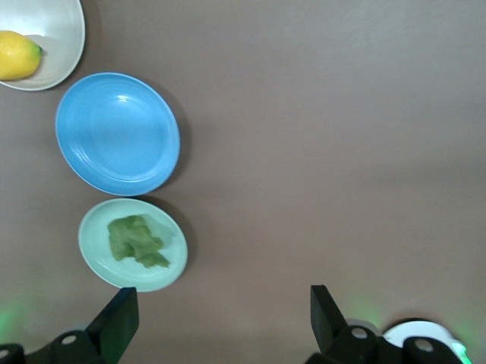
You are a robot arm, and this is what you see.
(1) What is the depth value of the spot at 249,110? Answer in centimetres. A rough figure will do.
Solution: Maybe 47 centimetres.
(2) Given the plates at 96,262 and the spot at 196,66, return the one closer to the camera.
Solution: Going with the spot at 196,66.
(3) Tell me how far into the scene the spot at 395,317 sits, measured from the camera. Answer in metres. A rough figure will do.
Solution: It's about 0.60 metres away.
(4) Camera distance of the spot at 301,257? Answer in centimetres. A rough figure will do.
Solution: Roughly 56 centimetres from the viewpoint.
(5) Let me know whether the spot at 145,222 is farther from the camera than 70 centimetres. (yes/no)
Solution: no
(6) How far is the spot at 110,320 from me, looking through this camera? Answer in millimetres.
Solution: Estimated at 119 millimetres.
